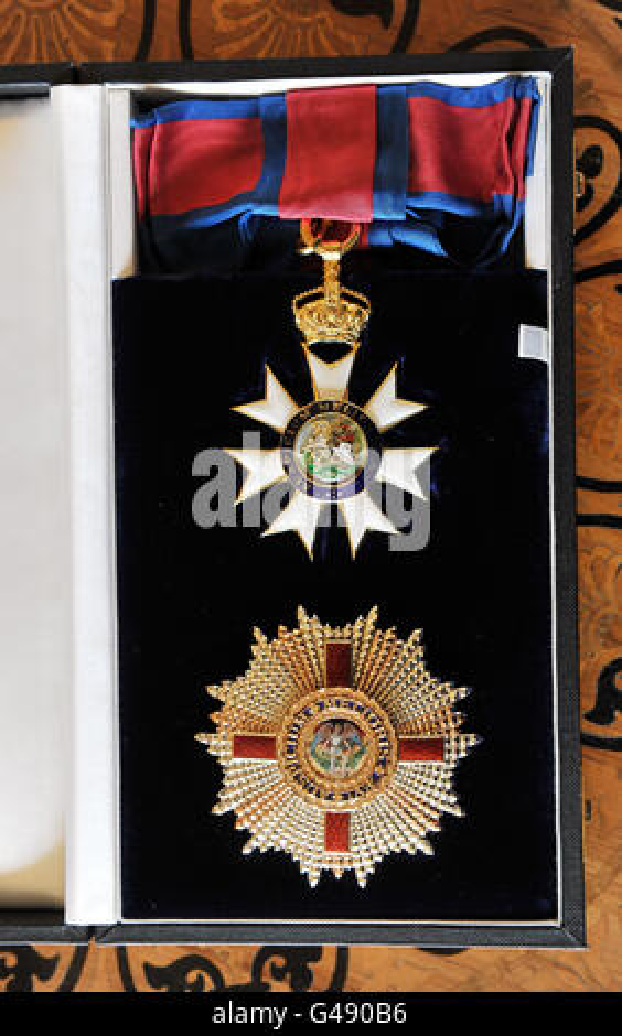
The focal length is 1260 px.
Tell me how wide the crown ornament is. [centimetres] Leave out the unit.
=> 1.9
Report the longest visible dimension of the white enamel cross medal. [centimetres] Leave out the unit.
=> 9.9
Length of the crown ornament (longest side), in centimetres? Leave out the unit.
=> 3.5
For a 2.5 centimeters opening, is the white enamel cross medal narrow enough?
=> No
